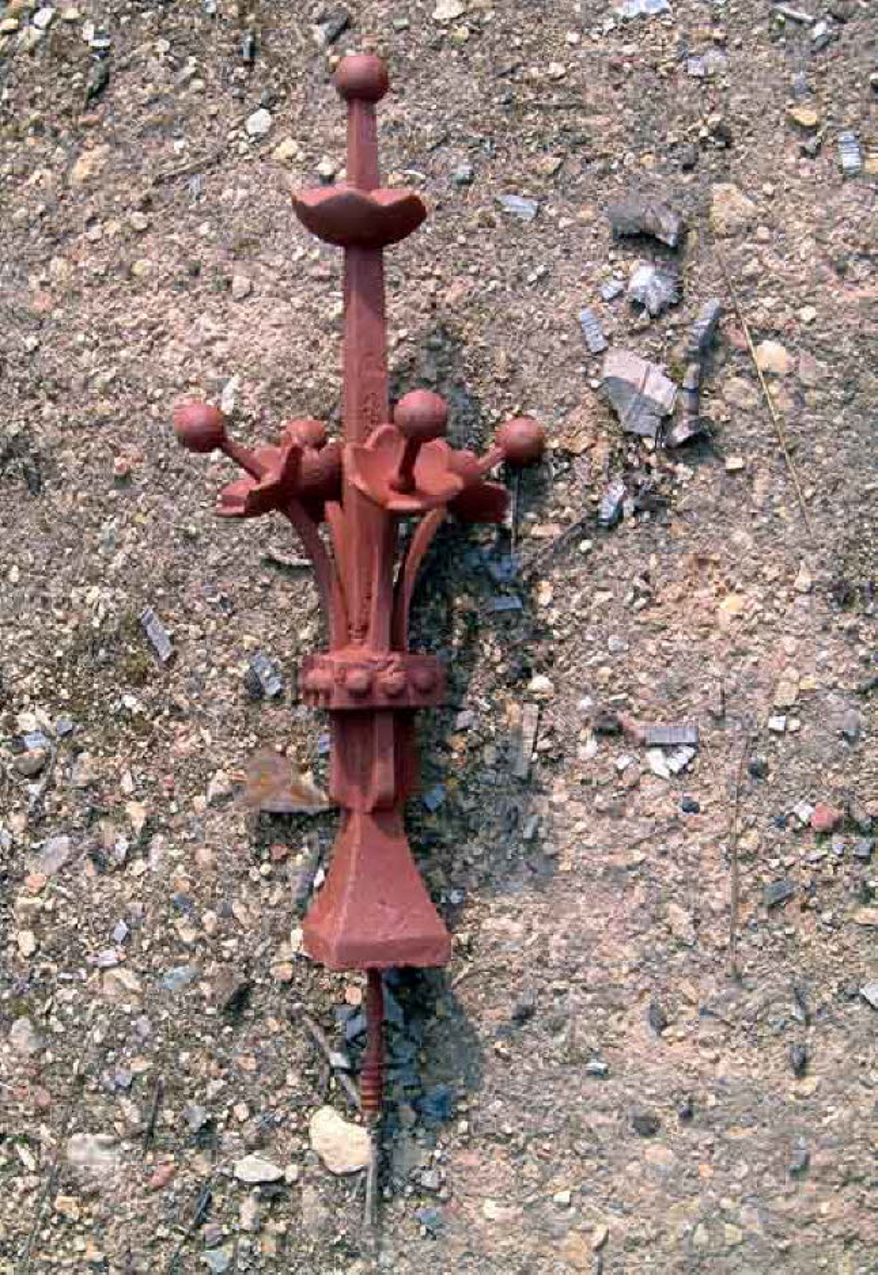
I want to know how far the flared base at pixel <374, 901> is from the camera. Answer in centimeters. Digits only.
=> 107.6
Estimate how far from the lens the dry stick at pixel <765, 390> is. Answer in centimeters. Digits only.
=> 114.0
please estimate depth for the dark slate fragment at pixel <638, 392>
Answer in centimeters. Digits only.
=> 114.5
